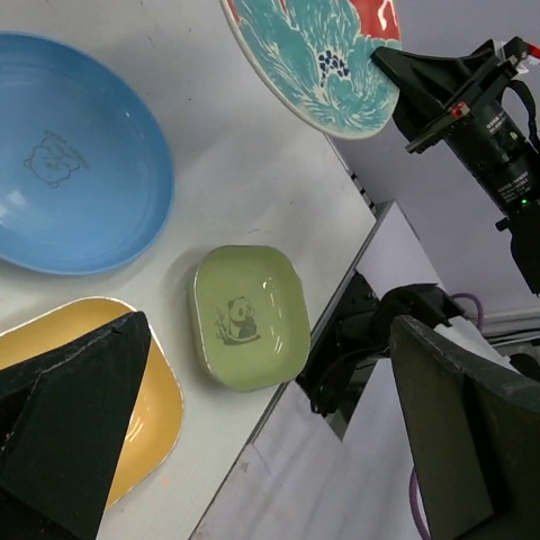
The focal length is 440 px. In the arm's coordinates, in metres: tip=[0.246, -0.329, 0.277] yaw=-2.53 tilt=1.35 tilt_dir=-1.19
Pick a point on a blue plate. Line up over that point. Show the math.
Blue plate: pixel (52, 173)
Going straight down, the gripper lands at: (28, 385)
Error right in the image ≈ -0.018 m (measured in the arm's xy plane; from this camera angle, the point appears right of the landing spot)
Error up in the image ≈ 0.168 m
Image right, in the arm's axes = (cos(yaw), sin(yaw)) = (cos(-2.53), sin(-2.53)) = (-0.819, -0.574)
Image up, in the arm's axes = (-sin(yaw), cos(yaw)) = (0.574, -0.819)
Move = error right * image right + error up * image up = -0.018 * (-0.819, -0.574) + 0.168 * (0.574, -0.819) = (0.111, -0.127) m
Target = tip + move = (0.246, -0.329) + (0.111, -0.127) = (0.357, -0.456) m
Distance to move = sqrt(0.111^2 + (-0.127)^2) = 0.169 m
Already lined up (within 0.02 m)? 0.169 >= 0.02, so no
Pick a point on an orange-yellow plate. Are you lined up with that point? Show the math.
Orange-yellow plate: pixel (154, 424)
Going straight down, the gripper lands at: (28, 385)
Error right in the image ≈ 0.099 m
Error up in the image ≈ -0.024 m
Image right, in the arm's axes = (cos(yaw), sin(yaw)) = (cos(-2.53), sin(-2.53)) = (-0.819, -0.574)
Image up, in the arm's axes = (-sin(yaw), cos(yaw)) = (0.574, -0.819)
Move = error right * image right + error up * image up = 0.099 * (-0.819, -0.574) + (-0.024) * (0.574, -0.819) = (-0.095, -0.037) m
Target = tip + move = (0.246, -0.329) + (-0.095, -0.037) = (0.151, -0.366) m
Distance to move = sqrt((-0.095)^2 + (-0.037)^2) = 0.102 m
Lined up (within 0.02 m)? 0.102 >= 0.02, so no
